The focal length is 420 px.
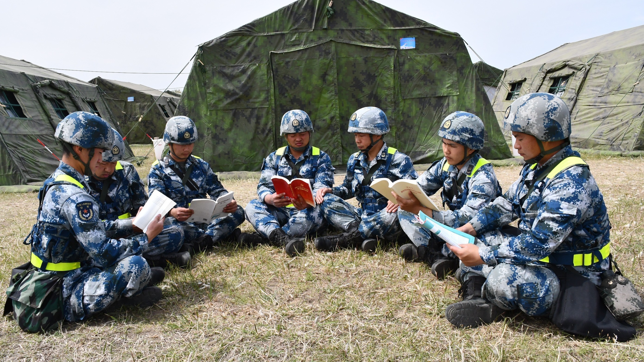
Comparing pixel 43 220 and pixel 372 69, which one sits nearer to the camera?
pixel 43 220

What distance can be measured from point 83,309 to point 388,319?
2.03 metres

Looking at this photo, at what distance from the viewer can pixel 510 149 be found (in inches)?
470

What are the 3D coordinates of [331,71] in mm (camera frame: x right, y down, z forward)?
(194, -2220, 8508)

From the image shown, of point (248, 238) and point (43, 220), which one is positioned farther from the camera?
point (248, 238)

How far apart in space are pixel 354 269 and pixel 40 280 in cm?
232

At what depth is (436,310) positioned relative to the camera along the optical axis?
2846 mm

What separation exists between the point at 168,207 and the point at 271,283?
41.0 inches

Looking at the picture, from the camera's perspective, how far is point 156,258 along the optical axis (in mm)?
3936

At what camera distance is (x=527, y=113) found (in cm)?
254

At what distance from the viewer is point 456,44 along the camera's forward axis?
8.59 metres

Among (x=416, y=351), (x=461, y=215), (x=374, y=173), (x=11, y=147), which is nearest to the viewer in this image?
(x=416, y=351)

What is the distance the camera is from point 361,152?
458cm

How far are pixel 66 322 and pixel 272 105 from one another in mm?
6296

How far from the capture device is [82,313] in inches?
111

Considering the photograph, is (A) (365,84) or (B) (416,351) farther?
(A) (365,84)

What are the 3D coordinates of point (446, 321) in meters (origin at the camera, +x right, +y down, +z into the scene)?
(0.80, 0.91, 2.71)

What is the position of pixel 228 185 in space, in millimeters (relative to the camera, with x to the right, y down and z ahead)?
(-1778, 94, 8008)

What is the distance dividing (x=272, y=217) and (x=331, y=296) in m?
1.66

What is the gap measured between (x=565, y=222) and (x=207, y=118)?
744cm

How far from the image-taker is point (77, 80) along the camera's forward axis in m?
12.3

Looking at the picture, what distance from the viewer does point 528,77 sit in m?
13.1

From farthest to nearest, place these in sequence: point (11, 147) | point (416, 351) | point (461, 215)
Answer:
point (11, 147)
point (461, 215)
point (416, 351)
